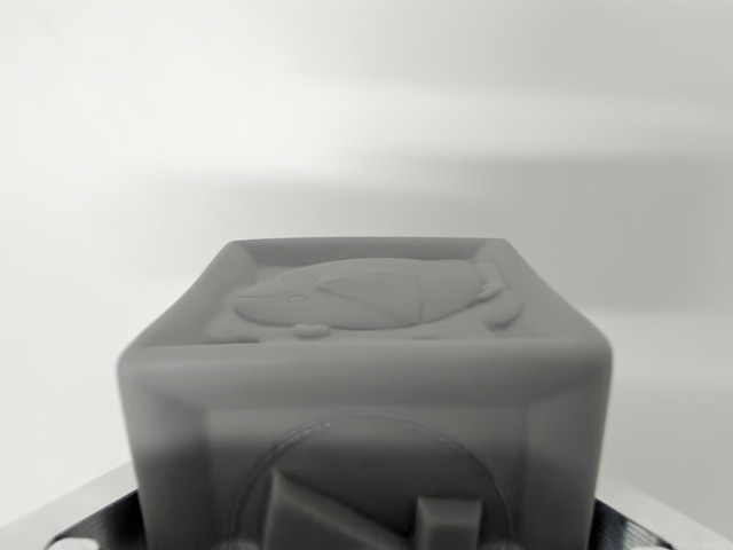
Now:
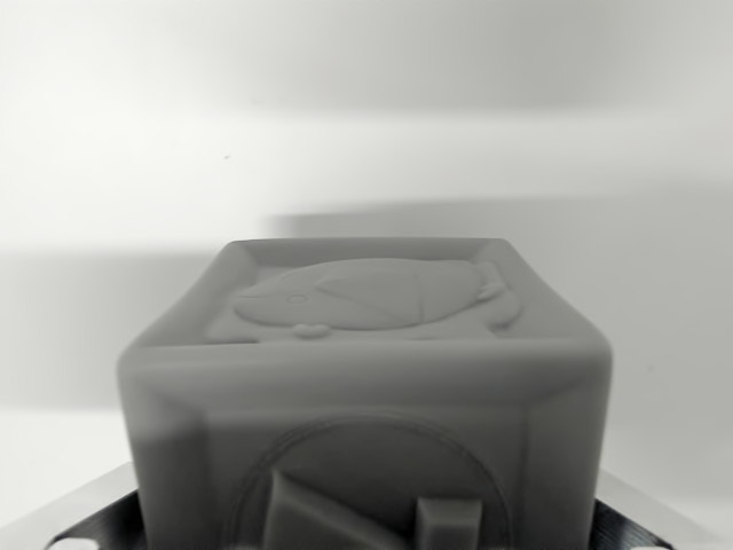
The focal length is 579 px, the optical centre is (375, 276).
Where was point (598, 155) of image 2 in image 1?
[57, 179]
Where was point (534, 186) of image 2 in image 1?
[23, 194]
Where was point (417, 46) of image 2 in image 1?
out of view
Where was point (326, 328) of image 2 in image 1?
moved
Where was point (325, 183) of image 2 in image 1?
out of view
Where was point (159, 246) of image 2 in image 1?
out of view
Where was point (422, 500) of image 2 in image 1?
moved
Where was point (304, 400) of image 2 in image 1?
moved
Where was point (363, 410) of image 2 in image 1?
moved
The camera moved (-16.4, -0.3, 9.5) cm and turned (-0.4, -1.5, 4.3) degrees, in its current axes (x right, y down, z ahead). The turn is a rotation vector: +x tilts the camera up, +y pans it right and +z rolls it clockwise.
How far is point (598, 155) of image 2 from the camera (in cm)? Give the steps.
In image 1: (57, 179)
Lens distortion: small
With the camera's turn undone = (57, 179) rotated by (0.4, 1.5, -4.3) degrees = (70, 199)
Shift in x = 70 - 598 = -528 px
Pixels from centre = 70 - 375 = -305 px
Depth = (focal length * move right - pixels from centre * move ahead) / shift = (579 * (-16.4) - (-305) * 9.5) / (-528) = (-9495.6 - (-2897.5)) / (-528) = -6598.1 / (-528) = 12.5 cm
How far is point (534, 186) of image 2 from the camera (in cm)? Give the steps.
In image 1: (23, 194)
Lens distortion: small
With the camera's turn undone = (23, 194) rotated by (0.4, 1.5, -4.3) degrees = (38, 217)
Shift in x = 38 - 534 = -496 px
Pixels from centre = 38 - 375 = -337 px
Depth = (focal length * move right - pixels from centre * move ahead) / shift = (579 * (-16.4) - (-337) * 9.5) / (-496) = (-9495.6 - (-3201.5)) / (-496) = -6294.1 / (-496) = 12.7 cm
